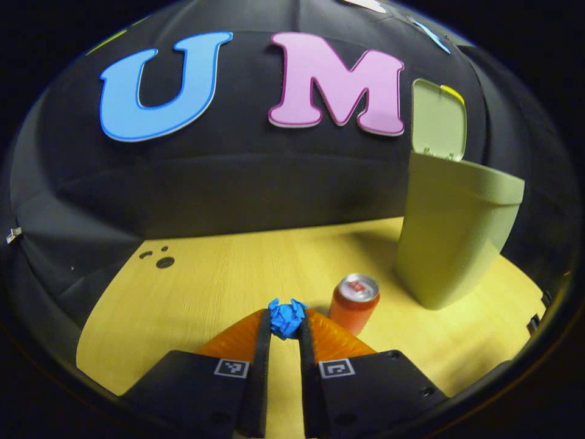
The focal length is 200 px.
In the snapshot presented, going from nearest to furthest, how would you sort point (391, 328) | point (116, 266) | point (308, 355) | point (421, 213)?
1. point (308, 355)
2. point (391, 328)
3. point (421, 213)
4. point (116, 266)

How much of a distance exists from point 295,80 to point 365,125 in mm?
200

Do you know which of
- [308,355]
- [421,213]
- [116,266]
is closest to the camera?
[308,355]

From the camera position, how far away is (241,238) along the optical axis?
0.53 meters

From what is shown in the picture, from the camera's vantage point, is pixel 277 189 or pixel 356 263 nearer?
pixel 356 263

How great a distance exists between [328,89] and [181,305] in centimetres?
58.3

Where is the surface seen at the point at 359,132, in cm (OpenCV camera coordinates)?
(16.3, -23.9, 40.9)

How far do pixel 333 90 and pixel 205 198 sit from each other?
0.42 m

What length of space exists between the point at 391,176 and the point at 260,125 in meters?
0.39

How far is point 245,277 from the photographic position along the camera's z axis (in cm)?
37.8

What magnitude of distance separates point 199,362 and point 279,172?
17.15 inches

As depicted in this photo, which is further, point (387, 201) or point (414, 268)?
point (387, 201)

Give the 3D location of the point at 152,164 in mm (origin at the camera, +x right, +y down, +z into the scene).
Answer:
(-325, -151, 355)

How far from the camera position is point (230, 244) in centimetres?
50.1

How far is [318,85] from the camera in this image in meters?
0.33

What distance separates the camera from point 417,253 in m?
0.31

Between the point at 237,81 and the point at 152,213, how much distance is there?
0.43m

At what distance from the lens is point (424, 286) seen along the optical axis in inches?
11.05

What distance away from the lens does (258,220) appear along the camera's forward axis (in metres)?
0.52

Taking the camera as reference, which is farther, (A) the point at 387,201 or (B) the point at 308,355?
(A) the point at 387,201

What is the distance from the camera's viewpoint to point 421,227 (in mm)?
297

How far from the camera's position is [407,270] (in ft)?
1.11

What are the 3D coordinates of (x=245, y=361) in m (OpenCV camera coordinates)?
(-0.021, 0.077, 0.068)
